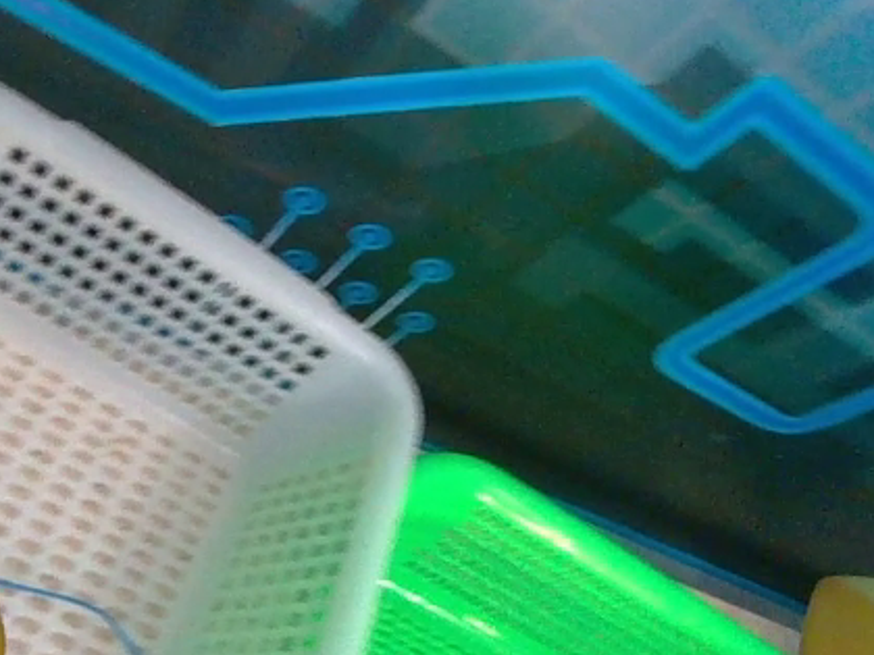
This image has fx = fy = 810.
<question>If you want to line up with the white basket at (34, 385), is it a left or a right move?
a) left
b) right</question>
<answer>a</answer>
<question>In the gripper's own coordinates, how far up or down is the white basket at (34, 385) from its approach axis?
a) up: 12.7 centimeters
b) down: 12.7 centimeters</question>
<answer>b</answer>
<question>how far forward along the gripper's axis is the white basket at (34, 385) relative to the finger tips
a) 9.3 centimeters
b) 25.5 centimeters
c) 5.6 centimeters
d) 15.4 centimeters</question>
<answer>b</answer>
